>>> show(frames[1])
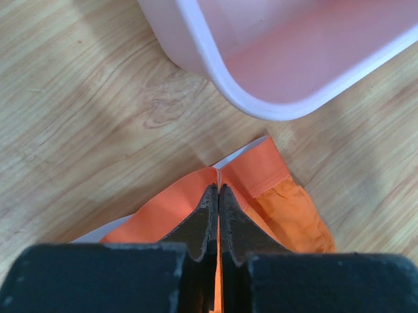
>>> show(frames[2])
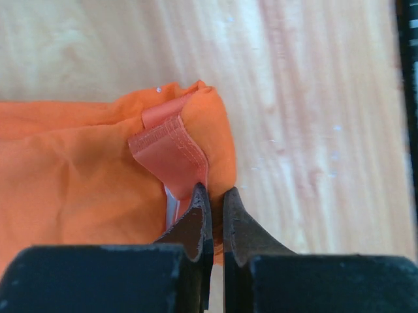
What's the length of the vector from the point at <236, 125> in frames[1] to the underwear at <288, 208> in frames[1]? 7.8 centimeters
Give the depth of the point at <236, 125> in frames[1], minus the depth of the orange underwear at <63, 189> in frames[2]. 2.8 centimeters
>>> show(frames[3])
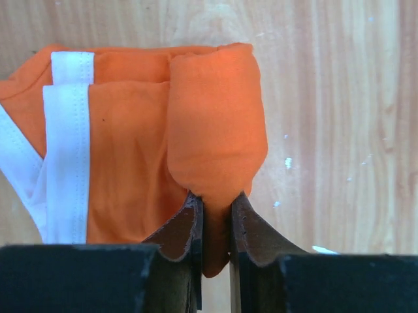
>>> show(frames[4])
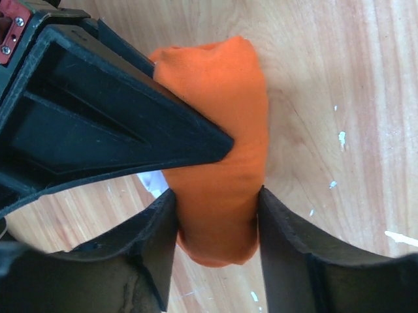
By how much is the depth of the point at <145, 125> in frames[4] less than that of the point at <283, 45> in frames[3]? 3.9 centimeters
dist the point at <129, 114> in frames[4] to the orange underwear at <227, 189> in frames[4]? 5.3 centimeters
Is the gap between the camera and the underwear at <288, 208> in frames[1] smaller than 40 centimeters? yes
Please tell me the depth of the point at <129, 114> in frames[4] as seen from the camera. 11.0 centimeters
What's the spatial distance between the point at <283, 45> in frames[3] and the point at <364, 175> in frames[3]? 9.2 centimeters
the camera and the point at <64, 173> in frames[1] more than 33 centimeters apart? no
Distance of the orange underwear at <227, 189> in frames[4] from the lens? 12.7 centimeters
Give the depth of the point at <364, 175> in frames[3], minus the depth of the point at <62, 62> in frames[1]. 3.4 centimeters
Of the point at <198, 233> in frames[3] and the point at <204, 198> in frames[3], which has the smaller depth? the point at <198, 233> in frames[3]
